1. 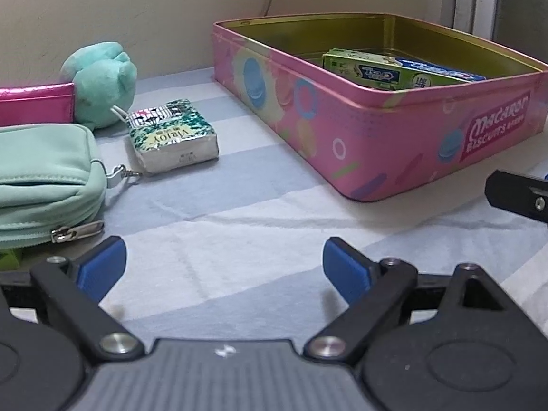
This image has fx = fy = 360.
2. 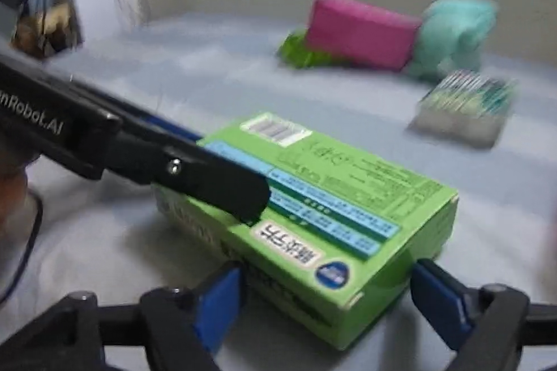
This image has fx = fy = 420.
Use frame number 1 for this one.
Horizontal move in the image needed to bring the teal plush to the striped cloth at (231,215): right.
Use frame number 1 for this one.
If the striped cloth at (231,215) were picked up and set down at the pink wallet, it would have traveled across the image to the left.
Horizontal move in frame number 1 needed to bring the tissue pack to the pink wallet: left.
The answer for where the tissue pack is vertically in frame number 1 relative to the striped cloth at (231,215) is up.
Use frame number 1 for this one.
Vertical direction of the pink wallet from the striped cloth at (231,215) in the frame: up
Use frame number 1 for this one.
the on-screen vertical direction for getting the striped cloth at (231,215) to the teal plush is up
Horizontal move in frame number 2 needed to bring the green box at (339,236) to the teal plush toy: right.
